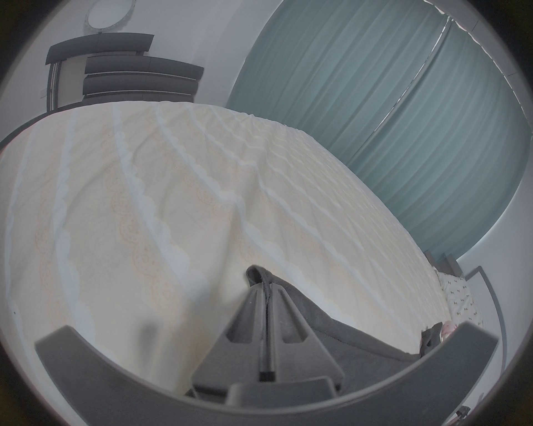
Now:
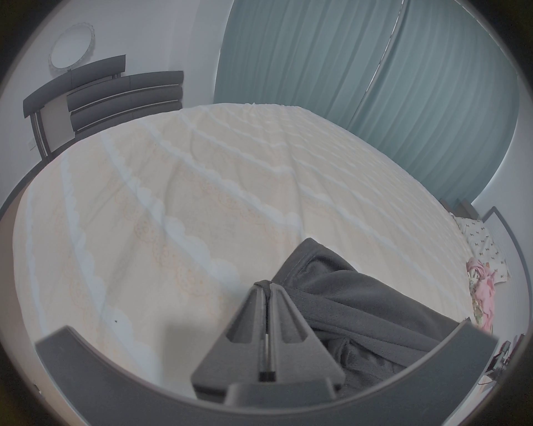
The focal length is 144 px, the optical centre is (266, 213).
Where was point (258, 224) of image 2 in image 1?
[149, 275]
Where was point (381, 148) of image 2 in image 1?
[376, 189]
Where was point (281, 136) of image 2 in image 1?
[260, 155]
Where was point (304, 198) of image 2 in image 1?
[242, 246]
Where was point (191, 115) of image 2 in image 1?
[169, 110]
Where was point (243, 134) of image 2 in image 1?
[215, 143]
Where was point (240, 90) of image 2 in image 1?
[253, 101]
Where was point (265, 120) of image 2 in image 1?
[254, 134]
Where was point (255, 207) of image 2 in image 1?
[159, 247]
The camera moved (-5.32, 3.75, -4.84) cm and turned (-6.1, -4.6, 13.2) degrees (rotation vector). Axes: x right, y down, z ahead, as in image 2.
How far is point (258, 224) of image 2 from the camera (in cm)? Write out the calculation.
Same point in image 1: (149, 275)
Lens distortion: too large to triangulate
Depth by eye ~ 13.3 cm
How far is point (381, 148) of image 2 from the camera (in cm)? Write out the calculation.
Same point in image 1: (376, 189)
Lens distortion: too large to triangulate
Depth by eye ~ 102.2 cm
